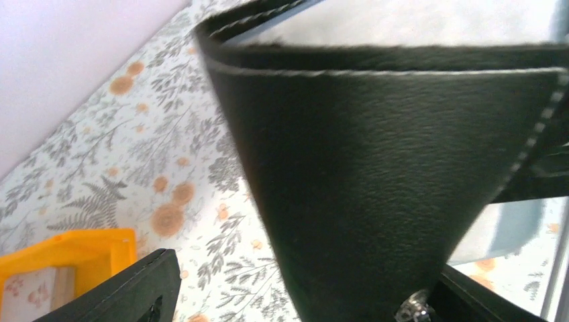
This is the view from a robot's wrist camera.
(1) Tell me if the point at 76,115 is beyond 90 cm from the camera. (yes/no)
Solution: No.
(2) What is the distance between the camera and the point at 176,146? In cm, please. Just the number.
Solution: 44.5
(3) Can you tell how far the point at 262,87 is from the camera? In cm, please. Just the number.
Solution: 4.3
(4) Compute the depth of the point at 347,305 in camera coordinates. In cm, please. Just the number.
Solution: 7.3
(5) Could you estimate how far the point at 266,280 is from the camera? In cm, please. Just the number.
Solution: 36.0
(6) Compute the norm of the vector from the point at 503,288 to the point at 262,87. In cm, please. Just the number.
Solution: 43.0
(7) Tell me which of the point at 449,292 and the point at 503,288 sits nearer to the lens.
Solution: point at 449,292
